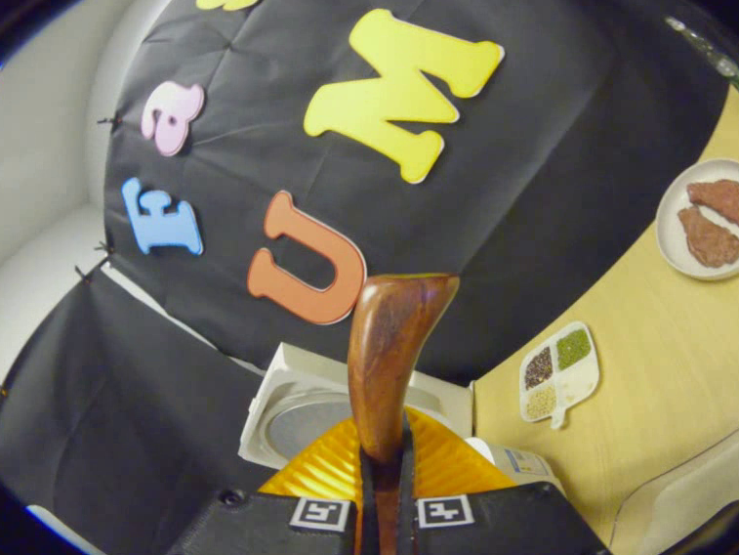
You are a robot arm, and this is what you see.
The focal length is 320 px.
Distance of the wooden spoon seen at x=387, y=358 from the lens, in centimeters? I'd say 9.2 centimeters.
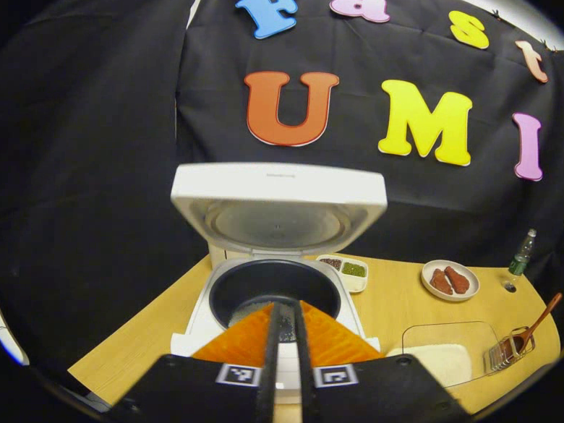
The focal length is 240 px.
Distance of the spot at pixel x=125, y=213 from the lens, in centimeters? I'd say 68.6 centimeters.
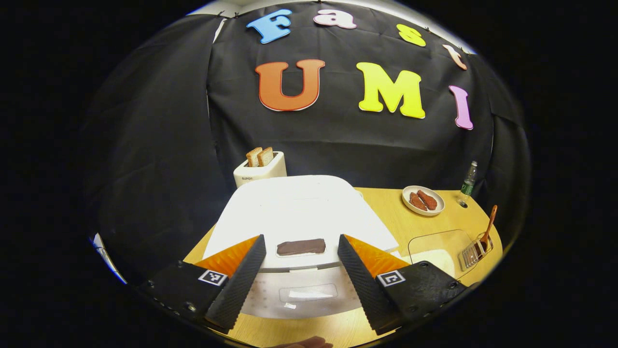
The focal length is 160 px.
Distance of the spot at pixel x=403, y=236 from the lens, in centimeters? I'd say 34.7 centimeters.
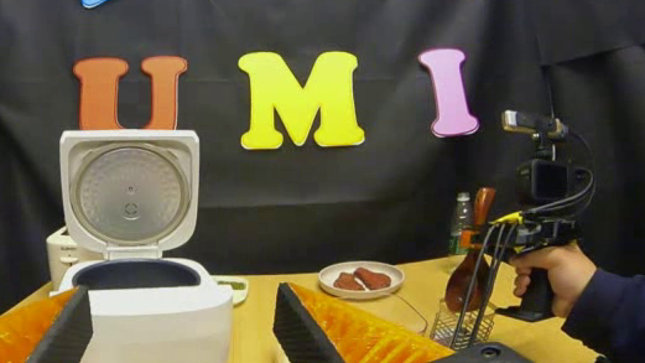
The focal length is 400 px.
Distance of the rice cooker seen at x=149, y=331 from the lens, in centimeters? I'd say 38.0 centimeters.
